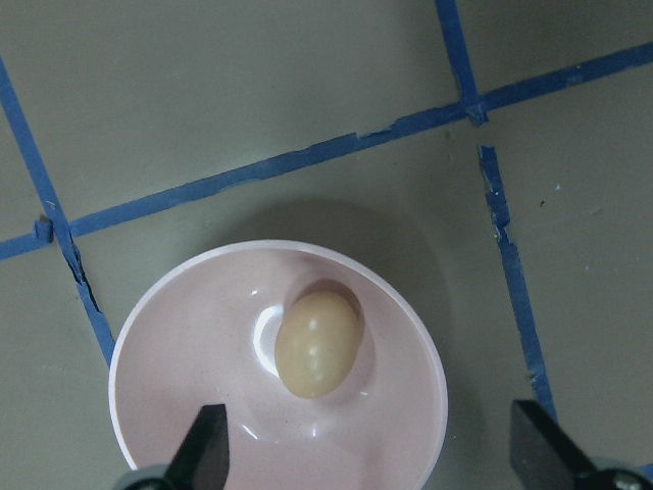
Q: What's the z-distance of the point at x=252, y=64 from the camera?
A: around 24.8 centimeters
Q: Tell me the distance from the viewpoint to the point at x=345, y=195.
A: around 25.9 centimeters
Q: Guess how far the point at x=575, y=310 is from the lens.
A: around 26.7 centimeters
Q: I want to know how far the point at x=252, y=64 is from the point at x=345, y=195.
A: around 8.4 centimeters
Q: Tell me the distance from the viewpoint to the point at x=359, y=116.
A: around 25.1 centimeters
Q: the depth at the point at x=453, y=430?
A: around 28.4 centimeters
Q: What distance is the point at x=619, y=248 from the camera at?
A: around 25.9 centimeters
